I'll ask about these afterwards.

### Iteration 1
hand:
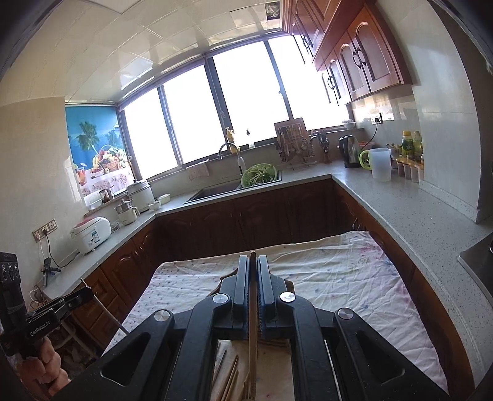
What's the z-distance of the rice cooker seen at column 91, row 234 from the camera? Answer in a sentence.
As far as I can tell, the rice cooker seen at column 91, row 234 is 100.8 centimetres from the camera.
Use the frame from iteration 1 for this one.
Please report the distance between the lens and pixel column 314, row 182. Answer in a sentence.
The distance from the camera to pixel column 314, row 182 is 121.0 centimetres.

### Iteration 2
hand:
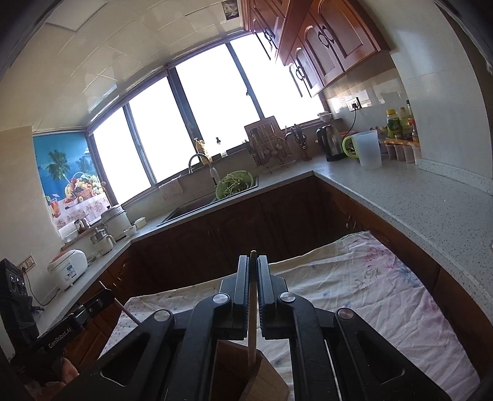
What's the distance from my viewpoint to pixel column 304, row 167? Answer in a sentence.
The picture puts pixel column 304, row 167 at a depth of 119.5 centimetres.
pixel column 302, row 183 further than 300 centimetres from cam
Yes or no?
no
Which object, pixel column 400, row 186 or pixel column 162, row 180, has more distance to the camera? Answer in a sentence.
Checking pixel column 400, row 186 against pixel column 162, row 180, the farther from the camera turns out to be pixel column 162, row 180.
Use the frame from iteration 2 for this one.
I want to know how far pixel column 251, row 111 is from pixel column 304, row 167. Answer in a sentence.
The distance of pixel column 251, row 111 from pixel column 304, row 167 is about 88.1 centimetres.
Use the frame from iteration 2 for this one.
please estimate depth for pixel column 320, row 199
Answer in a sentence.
From the lens, pixel column 320, row 199 is about 112.1 centimetres away.
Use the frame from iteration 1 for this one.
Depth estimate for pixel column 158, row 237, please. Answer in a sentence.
As far as I can tell, pixel column 158, row 237 is 149.8 centimetres from the camera.
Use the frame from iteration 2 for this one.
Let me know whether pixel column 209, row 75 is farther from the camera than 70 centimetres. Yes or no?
yes
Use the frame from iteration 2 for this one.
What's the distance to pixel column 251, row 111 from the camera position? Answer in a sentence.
The camera sees pixel column 251, row 111 at a depth of 164.5 centimetres.
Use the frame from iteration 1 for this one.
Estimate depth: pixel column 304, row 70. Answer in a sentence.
Along the camera's viewing axis, pixel column 304, row 70 is 151.4 centimetres out.
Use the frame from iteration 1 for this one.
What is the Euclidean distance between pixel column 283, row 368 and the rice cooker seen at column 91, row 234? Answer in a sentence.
The distance of pixel column 283, row 368 from the rice cooker seen at column 91, row 234 is about 143.0 centimetres.
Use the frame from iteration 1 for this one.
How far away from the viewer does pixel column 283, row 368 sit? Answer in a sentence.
Pixel column 283, row 368 appears at a camera distance of 25.8 centimetres.
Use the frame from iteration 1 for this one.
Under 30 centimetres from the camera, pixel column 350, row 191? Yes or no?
no
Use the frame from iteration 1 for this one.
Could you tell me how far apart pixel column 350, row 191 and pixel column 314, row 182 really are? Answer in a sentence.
The 3D distance between pixel column 350, row 191 and pixel column 314, row 182 comes to 38.8 centimetres.
